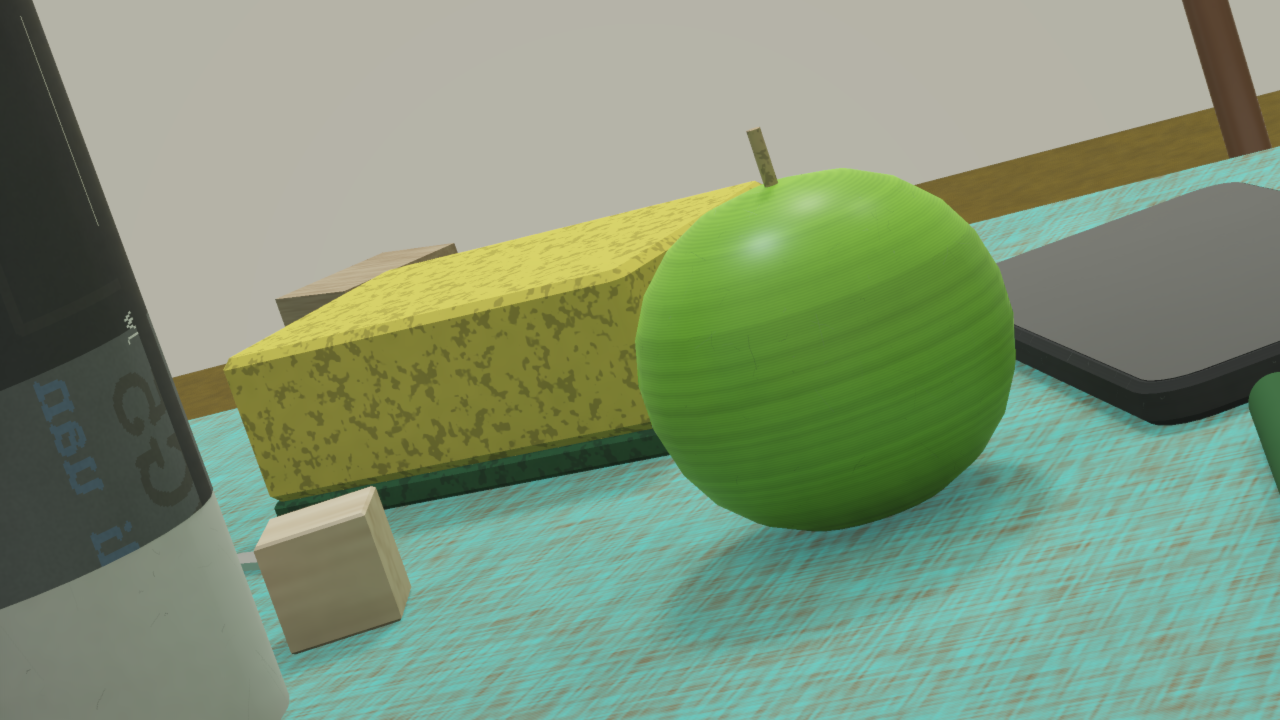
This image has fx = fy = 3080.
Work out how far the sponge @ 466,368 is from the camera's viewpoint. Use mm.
Roughly 652 mm from the viewpoint.
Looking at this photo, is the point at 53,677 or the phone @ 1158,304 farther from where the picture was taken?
the phone @ 1158,304
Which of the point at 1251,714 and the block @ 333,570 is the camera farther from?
The block @ 333,570 lies farther out.
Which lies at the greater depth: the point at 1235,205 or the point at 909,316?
It's the point at 1235,205.
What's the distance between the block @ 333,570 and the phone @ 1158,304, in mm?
Best guess: 163 mm.
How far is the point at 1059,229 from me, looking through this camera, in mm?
732 mm, roughly.
